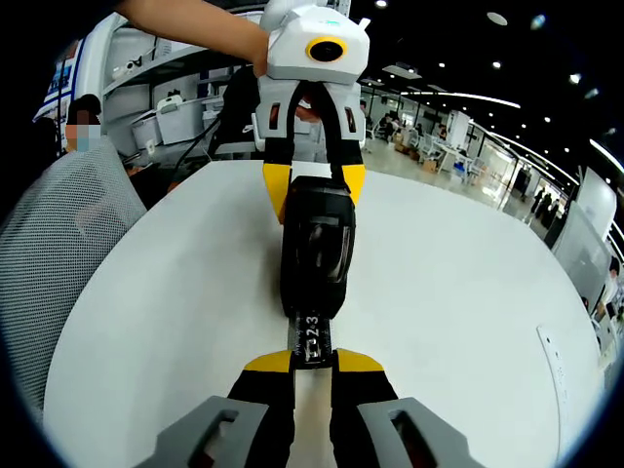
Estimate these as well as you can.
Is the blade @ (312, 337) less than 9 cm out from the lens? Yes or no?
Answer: No.
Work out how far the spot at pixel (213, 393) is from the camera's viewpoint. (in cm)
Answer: 9.6
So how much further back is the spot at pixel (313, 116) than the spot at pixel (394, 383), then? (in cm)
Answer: 5.3
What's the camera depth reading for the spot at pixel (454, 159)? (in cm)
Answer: 350.6
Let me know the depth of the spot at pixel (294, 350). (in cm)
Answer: 11.6
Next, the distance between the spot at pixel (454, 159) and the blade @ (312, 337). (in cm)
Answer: 505.9
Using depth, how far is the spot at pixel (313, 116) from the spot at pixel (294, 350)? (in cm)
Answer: 19.6
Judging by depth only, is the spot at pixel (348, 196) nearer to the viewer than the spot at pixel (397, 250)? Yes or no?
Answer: Yes.
